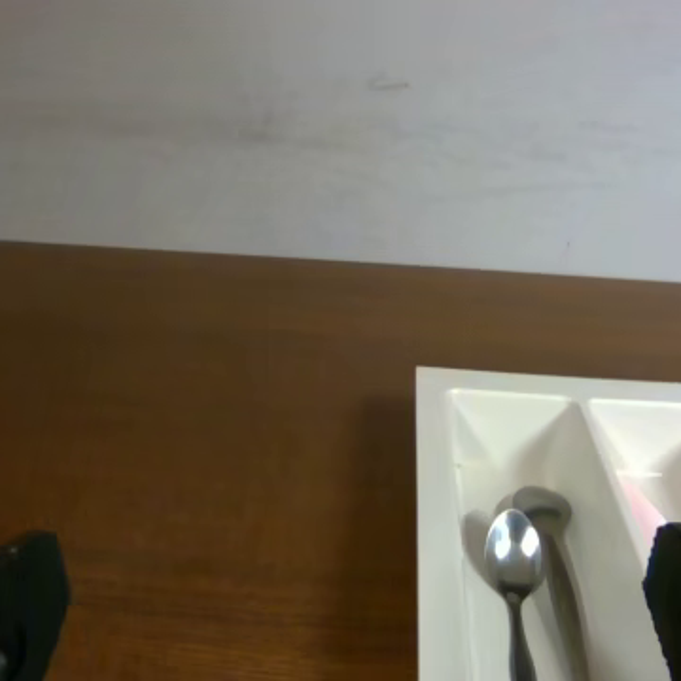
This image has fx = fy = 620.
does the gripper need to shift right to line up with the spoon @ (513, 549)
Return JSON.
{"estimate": true}
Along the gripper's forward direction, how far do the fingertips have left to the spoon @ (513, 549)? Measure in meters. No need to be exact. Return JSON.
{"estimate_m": 0.15}
